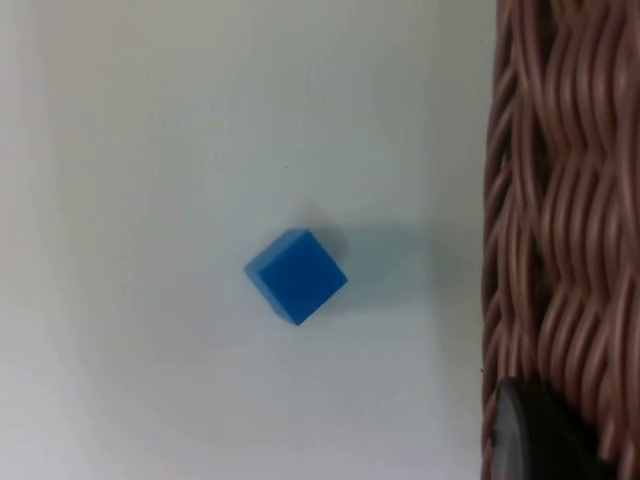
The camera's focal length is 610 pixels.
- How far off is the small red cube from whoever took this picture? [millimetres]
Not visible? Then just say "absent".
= absent
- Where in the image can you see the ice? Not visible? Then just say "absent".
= absent
- Under 190 mm from the camera, the smaller blue block? True or false? Not visible? Then just say "absent".
= False
